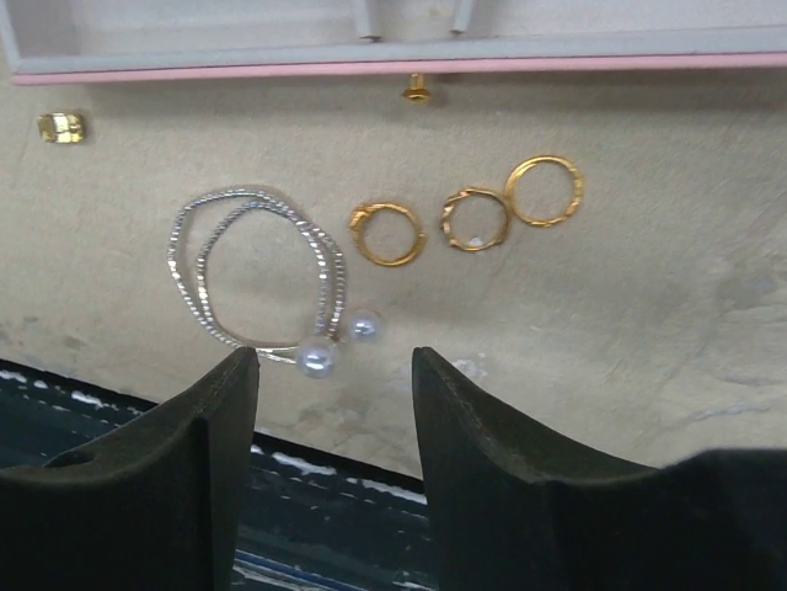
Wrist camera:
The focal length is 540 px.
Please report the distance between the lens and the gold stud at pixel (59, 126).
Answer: 176 mm
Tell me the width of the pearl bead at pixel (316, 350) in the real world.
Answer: 14 mm
